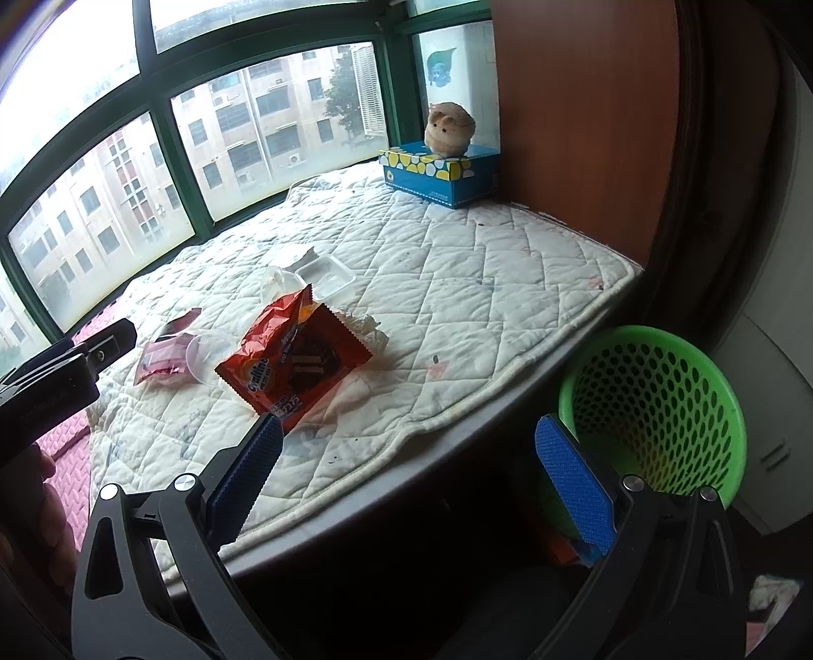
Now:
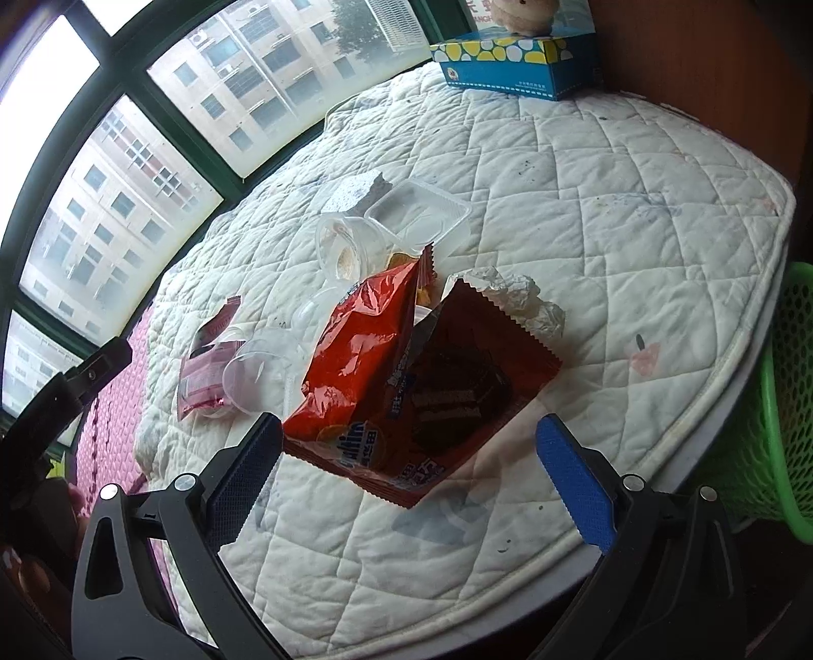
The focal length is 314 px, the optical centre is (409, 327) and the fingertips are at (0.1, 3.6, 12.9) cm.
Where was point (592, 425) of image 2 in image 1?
[393, 399]
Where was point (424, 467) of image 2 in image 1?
[292, 400]
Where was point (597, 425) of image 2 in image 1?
[397, 399]
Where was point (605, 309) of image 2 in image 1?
[420, 342]
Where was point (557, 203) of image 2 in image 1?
[415, 282]
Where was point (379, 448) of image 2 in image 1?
[270, 379]
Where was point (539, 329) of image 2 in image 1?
[367, 341]
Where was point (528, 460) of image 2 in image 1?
[352, 413]
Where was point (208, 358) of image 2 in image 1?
[172, 341]
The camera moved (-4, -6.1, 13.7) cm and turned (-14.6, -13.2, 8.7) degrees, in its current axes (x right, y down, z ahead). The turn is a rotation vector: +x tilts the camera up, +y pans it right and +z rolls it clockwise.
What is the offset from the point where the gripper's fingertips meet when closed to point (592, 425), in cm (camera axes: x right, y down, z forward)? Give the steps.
Match in image 1: (393, 399)
Lens distortion: too large to triangulate
Depth by eye ≈ 13.6 cm
Right of the camera ≈ 9.4 cm
Down from the camera ≈ 5.0 cm
Offset = (right, down, depth) - fingertips = (9.4, 5.0, 13.6) - (0.1, 3.6, 12.9) = (9.3, 1.4, 0.7) cm
Between the fingers? no
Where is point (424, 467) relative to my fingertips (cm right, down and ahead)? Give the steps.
Match in image 1: (292, 400)
Lens distortion: small
With the camera's turn undone = (292, 400) rotated by (14.6, 13.2, -8.7) degrees = (377, 327)
Shift in y = 327 - 467 = -140 px
Pixels from centre = 327 - 327 = 0 px
Depth = (focal length × move down - pixels from centre × move ahead) / shift = (314 × (-6.1) - 0 × 13.7) / (-140) = (-1915.4 - 0) / (-140) = -1915.4 / (-140) = 13.7 cm
Right of the camera ≈ 0.7 cm
Down from the camera ≈ 6.6 cm
Offset = (right, down, depth) - fingertips = (0.7, 6.6, 13.7) - (0.1, 3.6, 12.9) = (0.6, 3.0, 0.8) cm
Between the fingers? no
